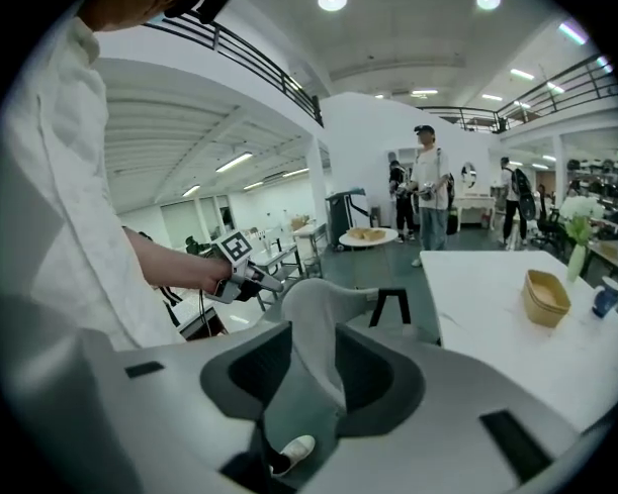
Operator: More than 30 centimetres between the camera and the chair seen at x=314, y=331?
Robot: Yes.
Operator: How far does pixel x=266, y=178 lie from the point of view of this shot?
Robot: 497 centimetres.
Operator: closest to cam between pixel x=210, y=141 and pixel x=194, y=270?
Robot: Pixel x=194, y=270.
